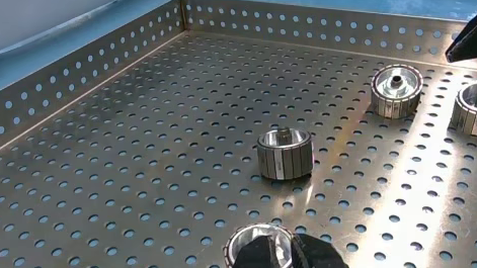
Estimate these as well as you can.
| the metal roller located at (284,150) measured width | 0.034 meters. |
